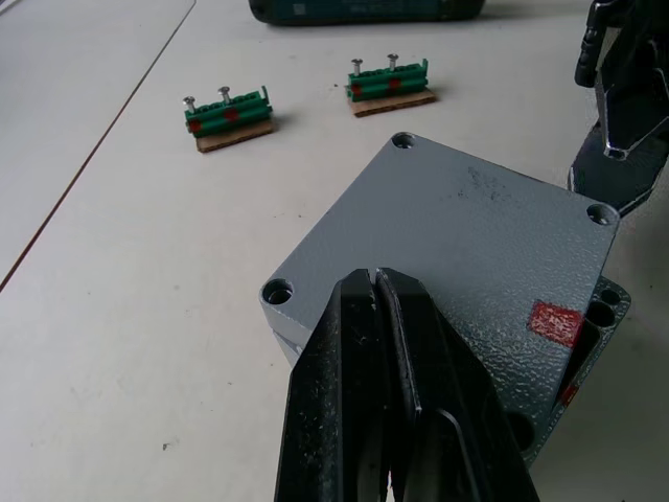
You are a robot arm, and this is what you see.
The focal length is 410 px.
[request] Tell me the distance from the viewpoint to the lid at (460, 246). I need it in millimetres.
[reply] 115 millimetres from the camera.
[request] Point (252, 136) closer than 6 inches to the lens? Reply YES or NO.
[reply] NO
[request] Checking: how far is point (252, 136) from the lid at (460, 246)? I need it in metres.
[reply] About 0.156 metres, straight-line.
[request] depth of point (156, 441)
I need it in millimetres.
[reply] Roughly 139 millimetres.
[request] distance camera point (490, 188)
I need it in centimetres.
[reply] 12.7 centimetres from the camera.
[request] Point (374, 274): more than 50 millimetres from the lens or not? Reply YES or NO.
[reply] YES
